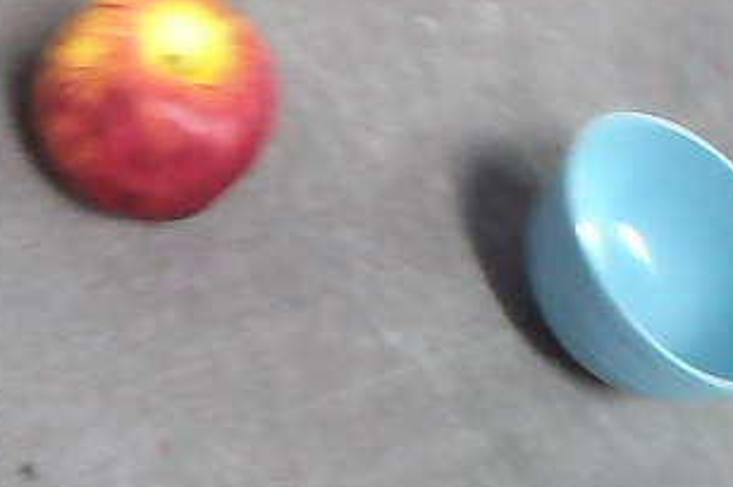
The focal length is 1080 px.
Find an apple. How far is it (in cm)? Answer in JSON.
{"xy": [156, 82], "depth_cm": 32.1}
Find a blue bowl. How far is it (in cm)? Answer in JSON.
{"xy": [664, 268], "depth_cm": 48.2}
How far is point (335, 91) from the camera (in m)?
0.45
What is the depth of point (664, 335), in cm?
46.6
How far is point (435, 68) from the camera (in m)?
0.49
